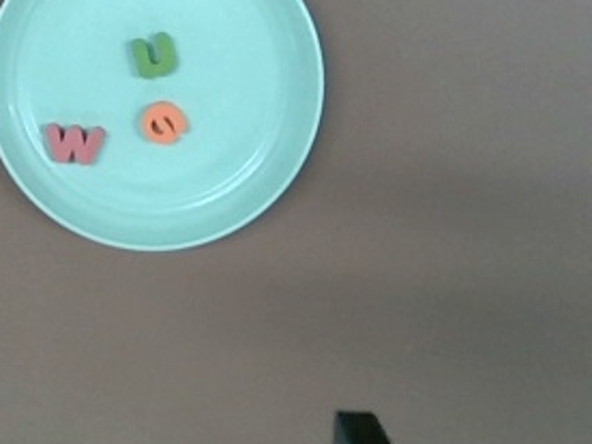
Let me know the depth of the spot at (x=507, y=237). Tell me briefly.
Depth: 560 millimetres.
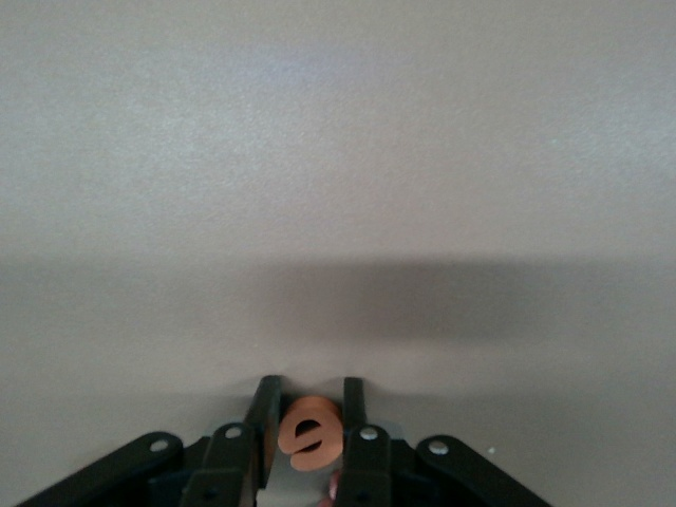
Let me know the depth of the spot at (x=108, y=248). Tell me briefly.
Depth: 155 millimetres.
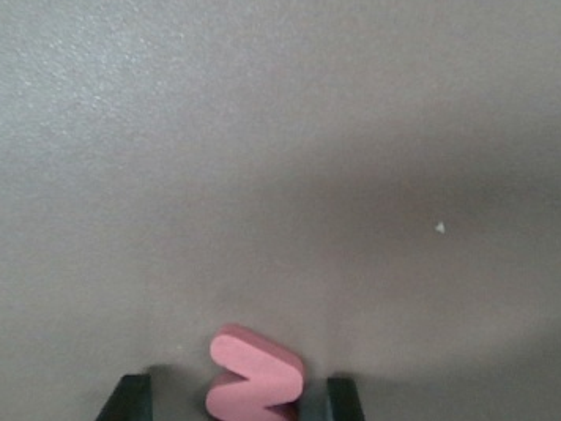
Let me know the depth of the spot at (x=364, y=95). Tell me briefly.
Depth: 149 millimetres.
